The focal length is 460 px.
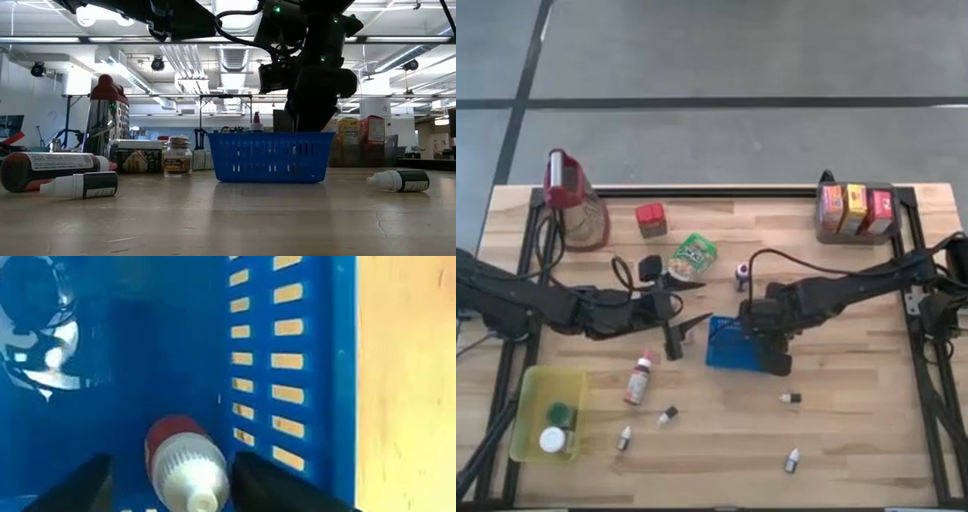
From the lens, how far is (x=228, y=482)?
0.098 meters

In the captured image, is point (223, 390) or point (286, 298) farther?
point (223, 390)

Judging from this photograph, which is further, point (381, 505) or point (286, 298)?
point (381, 505)

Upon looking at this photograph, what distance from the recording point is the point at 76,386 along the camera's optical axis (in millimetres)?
131

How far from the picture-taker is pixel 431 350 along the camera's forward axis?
153mm

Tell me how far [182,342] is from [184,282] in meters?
0.017

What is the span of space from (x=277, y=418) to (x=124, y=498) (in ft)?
0.182

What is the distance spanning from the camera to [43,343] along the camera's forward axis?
0.420ft

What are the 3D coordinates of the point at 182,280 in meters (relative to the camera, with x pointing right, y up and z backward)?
(-0.013, 0.030, -0.134)

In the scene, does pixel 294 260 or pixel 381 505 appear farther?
pixel 381 505

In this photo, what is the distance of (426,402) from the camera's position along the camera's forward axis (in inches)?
6.05

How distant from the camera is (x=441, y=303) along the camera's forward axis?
5.99 inches

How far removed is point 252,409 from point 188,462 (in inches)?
1.20

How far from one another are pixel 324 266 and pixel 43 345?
0.081 metres

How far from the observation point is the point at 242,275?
0.125 meters

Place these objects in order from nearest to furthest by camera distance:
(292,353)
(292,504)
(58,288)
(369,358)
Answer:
(292,504) → (292,353) → (58,288) → (369,358)

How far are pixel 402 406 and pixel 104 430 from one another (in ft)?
0.296

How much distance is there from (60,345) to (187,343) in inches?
1.46

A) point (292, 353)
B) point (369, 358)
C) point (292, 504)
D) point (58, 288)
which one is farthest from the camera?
point (369, 358)

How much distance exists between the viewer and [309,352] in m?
0.095

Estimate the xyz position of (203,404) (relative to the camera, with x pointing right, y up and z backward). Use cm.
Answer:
(-0.8, -0.6, -13.8)

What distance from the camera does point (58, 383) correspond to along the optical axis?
13.0 centimetres

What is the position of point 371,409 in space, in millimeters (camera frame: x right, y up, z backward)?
(42, -8, -150)
